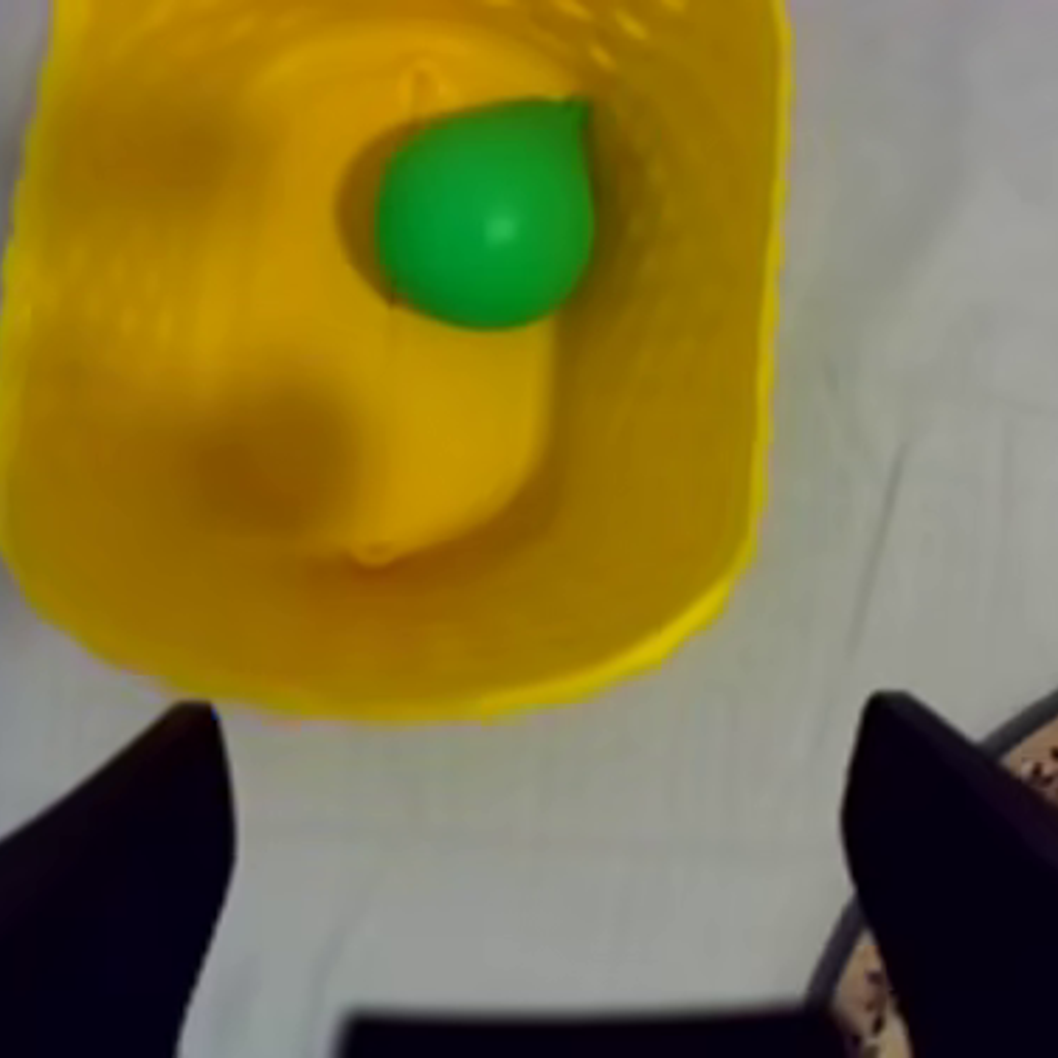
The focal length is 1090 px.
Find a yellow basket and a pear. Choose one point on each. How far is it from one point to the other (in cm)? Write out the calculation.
Yellow basket: pixel (116, 423), depth ≈ 28.9 cm
Pear: pixel (482, 209), depth ≈ 29.1 cm
Difference in the image plane ≈ 11.8 cm
Depth difference = 29.1 - 28.9 = 0.2 cm
Total distance = √(difference in the image plane² + depth difference²) = √(11.8² + 0.2²) = 11.8 cm
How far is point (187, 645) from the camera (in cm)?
24.1
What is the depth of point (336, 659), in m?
0.265
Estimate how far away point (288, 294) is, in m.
0.347
